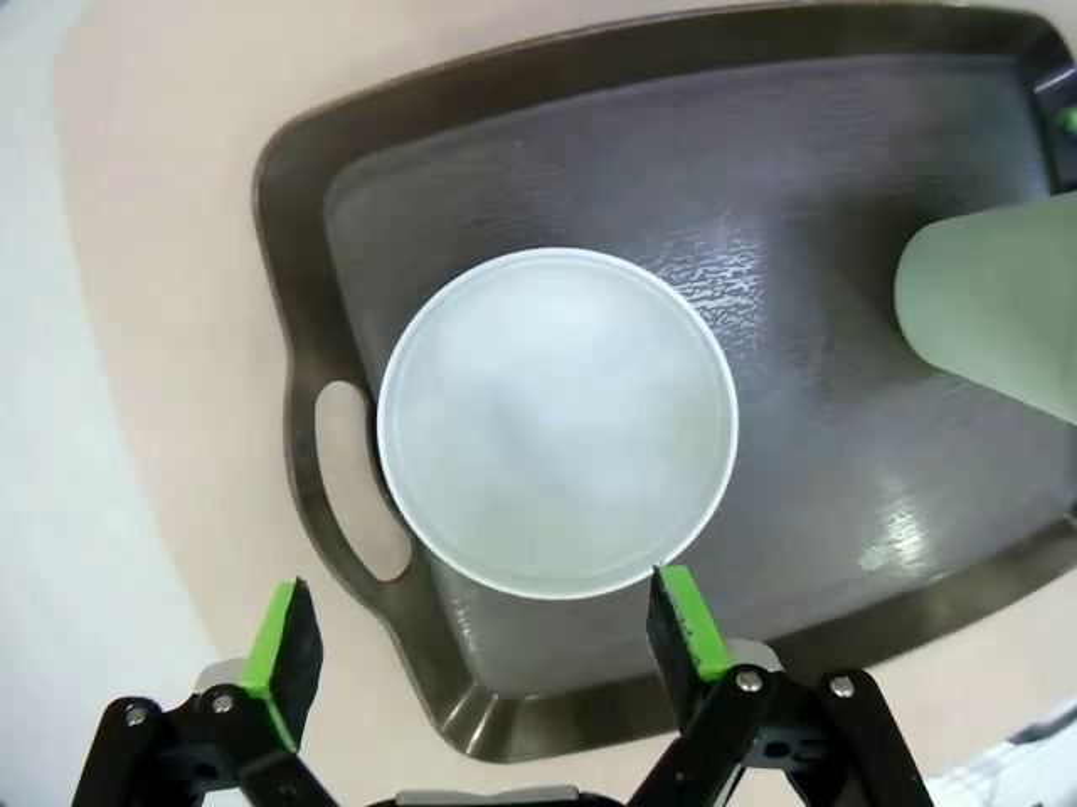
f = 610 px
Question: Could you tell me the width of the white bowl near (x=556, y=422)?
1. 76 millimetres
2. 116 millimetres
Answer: 2

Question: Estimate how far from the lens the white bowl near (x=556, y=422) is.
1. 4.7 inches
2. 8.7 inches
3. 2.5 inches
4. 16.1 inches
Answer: 2

